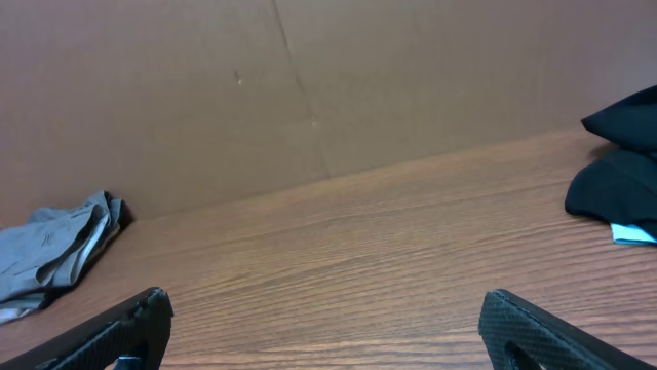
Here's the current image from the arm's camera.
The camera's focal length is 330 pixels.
Going 16 centimetres along the direction the fingers point: short of the dark fabric located at <612, 190> still? (yes/no)

Yes.

Exercise: find the lateral displacement from the fingertips to the dark fabric located at <612, 190>. No need to be exact.

Right 30 centimetres.

